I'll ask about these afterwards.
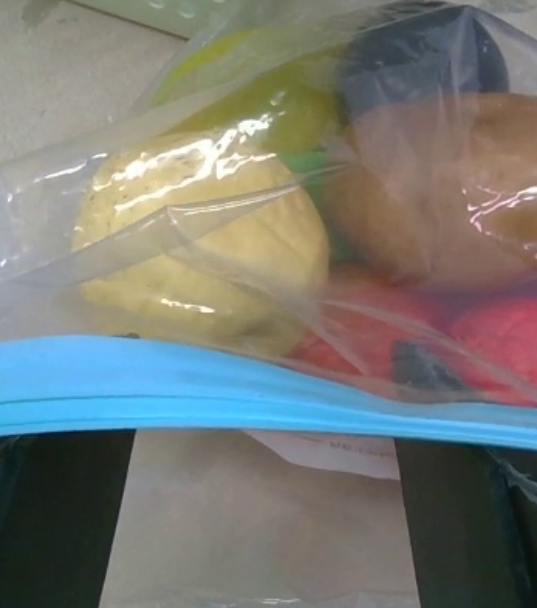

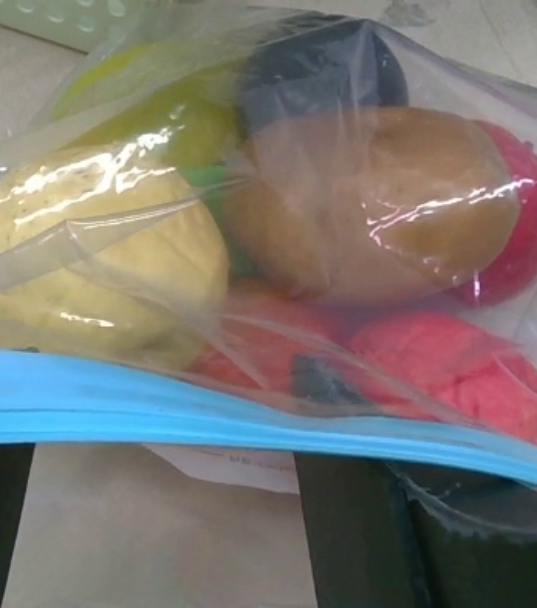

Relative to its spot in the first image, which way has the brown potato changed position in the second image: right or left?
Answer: left
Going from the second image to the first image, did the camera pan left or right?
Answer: left
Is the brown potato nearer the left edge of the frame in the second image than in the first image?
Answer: yes
